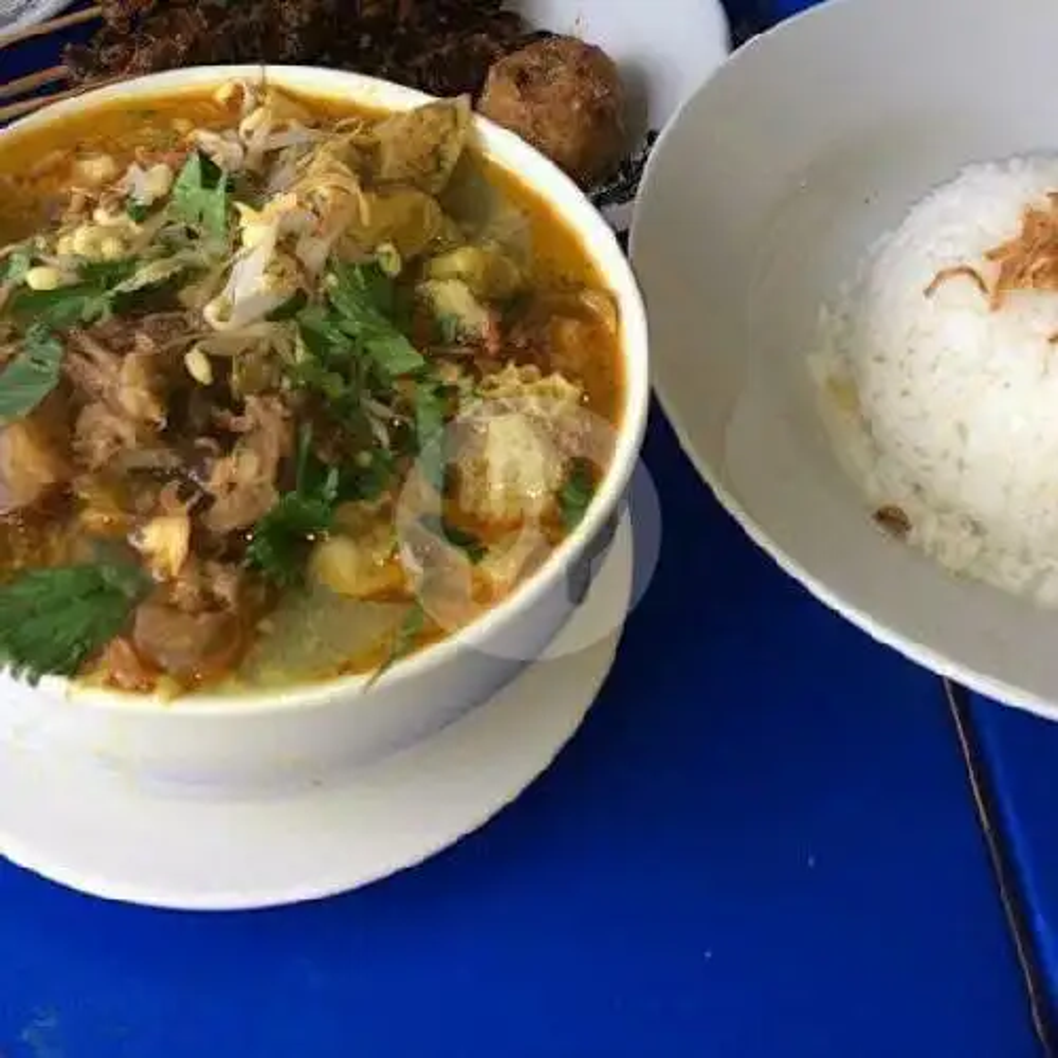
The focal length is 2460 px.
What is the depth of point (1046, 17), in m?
0.651
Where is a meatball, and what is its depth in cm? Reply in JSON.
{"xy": [561, 104], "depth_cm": 64.4}
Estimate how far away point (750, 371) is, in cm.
59.5
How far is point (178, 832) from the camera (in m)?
0.501
